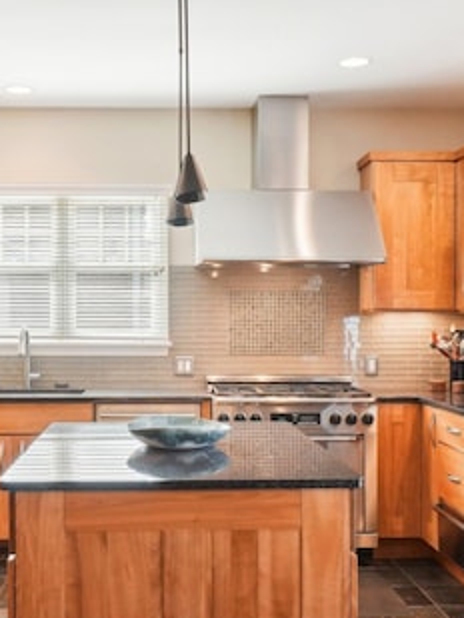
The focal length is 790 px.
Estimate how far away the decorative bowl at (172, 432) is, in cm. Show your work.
Endpoints: (128, 430), (230, 430)
Actual span ≈ 31.9 cm
Span in pixels = 230 - 128 = 102 px
Depth = focal length · actual span / span in pixels = 790 · 31.9 / 102 = 247.1 cm
